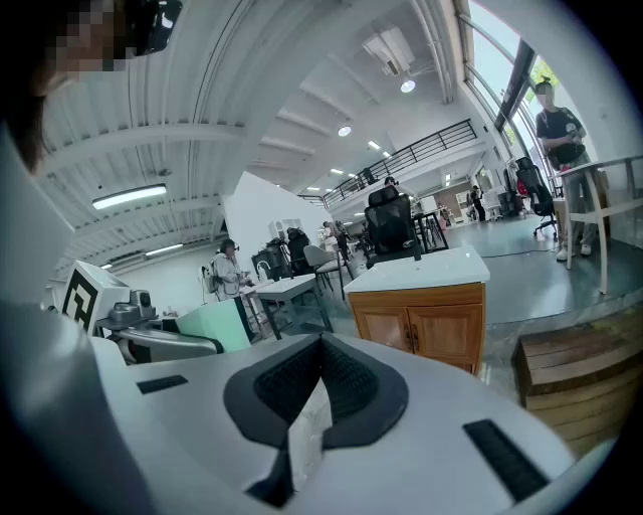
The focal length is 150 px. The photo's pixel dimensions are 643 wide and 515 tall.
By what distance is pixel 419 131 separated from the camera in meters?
4.12

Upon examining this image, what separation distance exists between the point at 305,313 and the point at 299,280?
0.35m

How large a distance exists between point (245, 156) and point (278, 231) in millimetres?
2253

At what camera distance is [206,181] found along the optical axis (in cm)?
219.1

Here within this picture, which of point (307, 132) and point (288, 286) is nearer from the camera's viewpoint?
point (288, 286)

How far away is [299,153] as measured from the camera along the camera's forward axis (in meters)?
6.19

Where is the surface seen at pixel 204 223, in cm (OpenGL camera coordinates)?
(-354.4, 103.4, -380.4)

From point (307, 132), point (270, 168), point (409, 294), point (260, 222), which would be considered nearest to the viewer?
point (409, 294)

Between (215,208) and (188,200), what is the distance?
2.541ft

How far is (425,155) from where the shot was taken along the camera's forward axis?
14.275 ft

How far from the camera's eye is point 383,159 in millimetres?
5472

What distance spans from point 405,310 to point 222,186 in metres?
3.33

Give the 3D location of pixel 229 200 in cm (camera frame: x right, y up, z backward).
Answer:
(-197.2, 121.7, -279.4)

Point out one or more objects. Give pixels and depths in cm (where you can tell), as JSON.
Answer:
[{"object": "white-topped wooden cabinet", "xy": [423, 275], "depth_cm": 55.1}, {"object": "wooden platform", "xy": [577, 368]}]

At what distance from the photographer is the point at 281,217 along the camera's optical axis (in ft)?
13.67

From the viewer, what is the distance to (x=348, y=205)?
6.68 meters

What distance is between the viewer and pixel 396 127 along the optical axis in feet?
14.97

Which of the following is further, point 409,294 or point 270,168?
point 270,168
